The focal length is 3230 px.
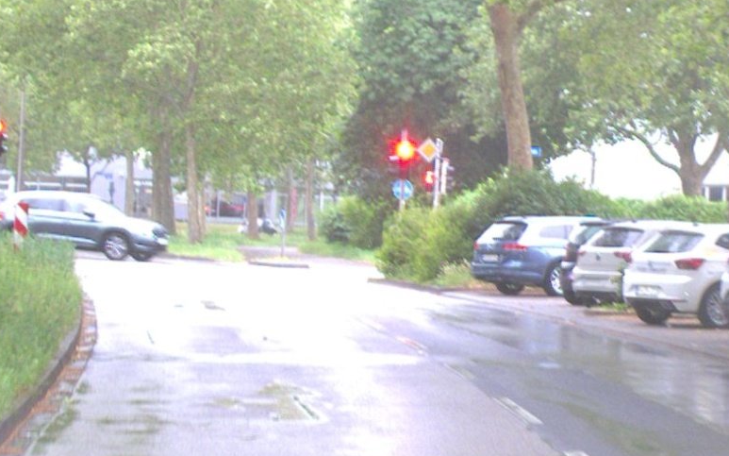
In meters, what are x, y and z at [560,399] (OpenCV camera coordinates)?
(1.44, 1.25, 23.67)

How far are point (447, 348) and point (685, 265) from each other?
50.1ft

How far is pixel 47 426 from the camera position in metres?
20.8

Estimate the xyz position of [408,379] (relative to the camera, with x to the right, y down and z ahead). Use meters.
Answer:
(0.36, 1.20, 25.80)

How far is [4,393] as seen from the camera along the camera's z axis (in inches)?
773

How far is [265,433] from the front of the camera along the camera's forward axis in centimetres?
2062

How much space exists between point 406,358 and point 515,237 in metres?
31.2

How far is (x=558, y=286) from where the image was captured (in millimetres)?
50112

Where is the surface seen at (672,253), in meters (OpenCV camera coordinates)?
(4.31, 0.35, 45.07)

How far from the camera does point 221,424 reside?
2121 cm

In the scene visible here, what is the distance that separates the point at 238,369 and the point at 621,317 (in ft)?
79.8

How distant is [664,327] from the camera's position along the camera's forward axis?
44.9 m

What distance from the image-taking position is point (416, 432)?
20681 millimetres

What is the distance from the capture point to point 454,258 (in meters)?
63.1

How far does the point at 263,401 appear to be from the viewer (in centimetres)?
2328
